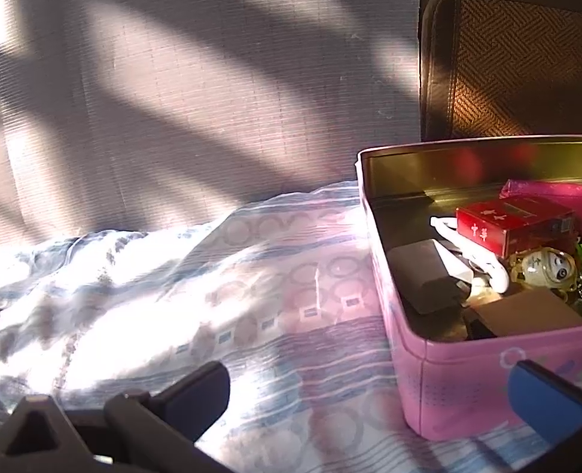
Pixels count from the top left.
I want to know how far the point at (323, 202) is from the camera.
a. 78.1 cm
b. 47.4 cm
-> b.
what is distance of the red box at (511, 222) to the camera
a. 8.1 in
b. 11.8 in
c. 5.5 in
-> b.
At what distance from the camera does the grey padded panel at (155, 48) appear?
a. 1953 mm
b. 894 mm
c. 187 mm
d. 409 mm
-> d.
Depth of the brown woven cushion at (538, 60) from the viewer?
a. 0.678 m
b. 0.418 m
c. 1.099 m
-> b.
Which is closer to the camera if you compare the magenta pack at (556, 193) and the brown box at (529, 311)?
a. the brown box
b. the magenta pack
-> a.
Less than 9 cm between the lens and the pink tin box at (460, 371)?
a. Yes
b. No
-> b.
